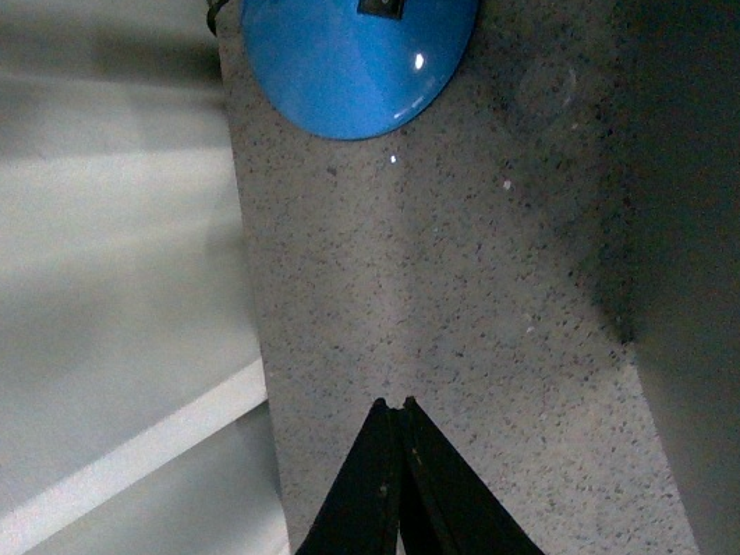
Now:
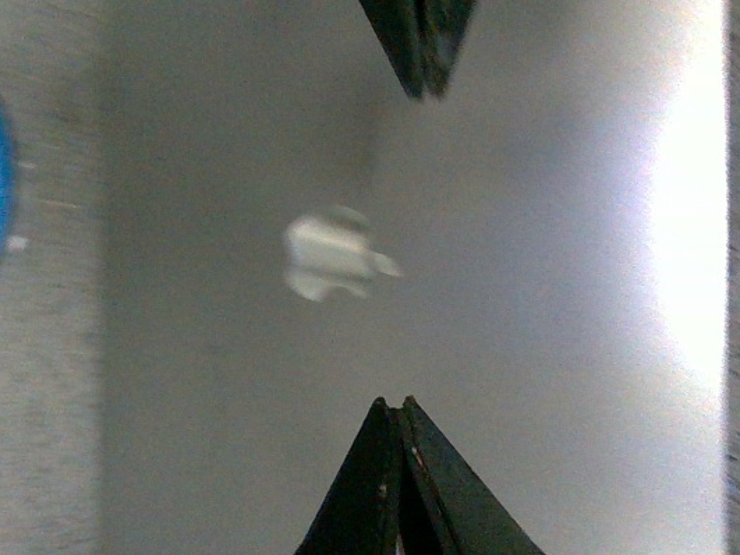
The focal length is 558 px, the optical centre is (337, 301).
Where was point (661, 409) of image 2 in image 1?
out of view
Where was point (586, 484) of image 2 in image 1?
out of view
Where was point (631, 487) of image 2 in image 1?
out of view
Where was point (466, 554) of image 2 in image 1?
on the gripper
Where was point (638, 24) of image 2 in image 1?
out of view
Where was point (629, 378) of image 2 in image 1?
out of view
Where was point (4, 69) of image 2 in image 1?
out of view
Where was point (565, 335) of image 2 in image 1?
out of view
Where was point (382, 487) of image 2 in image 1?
on the gripper
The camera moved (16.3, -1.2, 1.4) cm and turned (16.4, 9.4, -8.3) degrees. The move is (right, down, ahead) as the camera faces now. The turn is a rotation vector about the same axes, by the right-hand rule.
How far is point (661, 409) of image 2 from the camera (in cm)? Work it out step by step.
Match in image 1: out of view, so can't triangulate
Estimated depth ≈ 14.8 cm
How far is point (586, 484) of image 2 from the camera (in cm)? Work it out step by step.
Match in image 1: out of view, so can't triangulate
Estimated depth ≈ 15.6 cm
